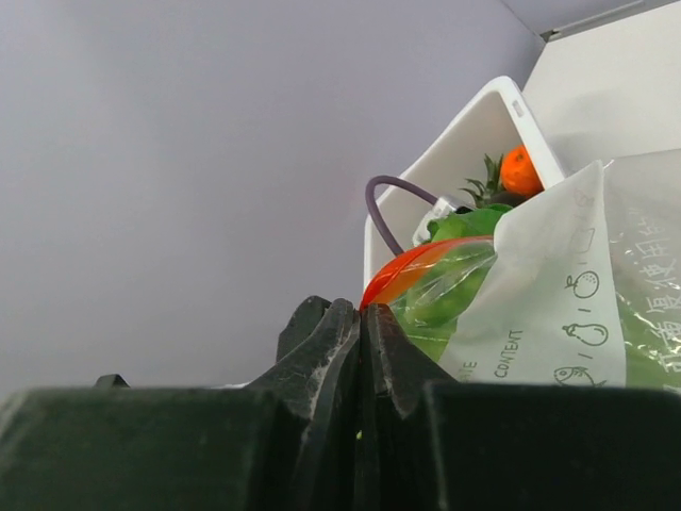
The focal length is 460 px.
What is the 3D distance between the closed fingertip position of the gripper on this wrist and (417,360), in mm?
57

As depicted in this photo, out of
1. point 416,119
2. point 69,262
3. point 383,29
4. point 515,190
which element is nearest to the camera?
point 515,190

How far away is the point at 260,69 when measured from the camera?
65.6 centimetres

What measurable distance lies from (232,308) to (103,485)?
0.74 m

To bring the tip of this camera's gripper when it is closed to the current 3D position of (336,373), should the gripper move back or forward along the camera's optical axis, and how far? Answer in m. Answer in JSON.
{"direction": "back", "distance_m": 0.062}

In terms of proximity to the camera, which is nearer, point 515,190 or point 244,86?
point 515,190

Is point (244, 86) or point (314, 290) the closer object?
point (244, 86)

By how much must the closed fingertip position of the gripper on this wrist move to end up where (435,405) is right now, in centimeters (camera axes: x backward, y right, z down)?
(11.1, 0.1, -0.5)

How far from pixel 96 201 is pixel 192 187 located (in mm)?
124

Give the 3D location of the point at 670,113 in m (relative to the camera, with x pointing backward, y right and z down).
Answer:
(-0.505, 0.384, -0.165)

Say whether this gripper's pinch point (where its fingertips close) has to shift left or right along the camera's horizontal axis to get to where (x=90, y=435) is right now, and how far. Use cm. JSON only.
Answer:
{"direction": "left", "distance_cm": 2.4}

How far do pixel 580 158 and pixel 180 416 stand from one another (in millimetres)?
675

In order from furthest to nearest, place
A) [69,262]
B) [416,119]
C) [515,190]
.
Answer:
[416,119] → [69,262] → [515,190]

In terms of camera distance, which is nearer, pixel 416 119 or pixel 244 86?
pixel 244 86

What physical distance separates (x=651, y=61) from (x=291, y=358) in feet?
2.22

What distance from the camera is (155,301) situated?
0.70 meters

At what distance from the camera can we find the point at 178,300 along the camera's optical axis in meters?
0.71

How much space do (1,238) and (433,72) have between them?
66.5cm

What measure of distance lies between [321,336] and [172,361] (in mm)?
698

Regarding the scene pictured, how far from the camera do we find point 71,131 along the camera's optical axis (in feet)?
1.98

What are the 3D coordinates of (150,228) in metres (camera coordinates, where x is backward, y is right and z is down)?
(-0.670, -0.269, -0.039)

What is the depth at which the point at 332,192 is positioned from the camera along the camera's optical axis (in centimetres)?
74.6

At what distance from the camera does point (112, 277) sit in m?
0.67

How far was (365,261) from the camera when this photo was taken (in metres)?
0.71

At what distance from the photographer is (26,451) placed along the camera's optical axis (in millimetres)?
33

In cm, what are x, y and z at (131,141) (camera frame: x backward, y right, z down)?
(-62.9, -27.9, -15.3)

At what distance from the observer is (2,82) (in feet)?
1.85
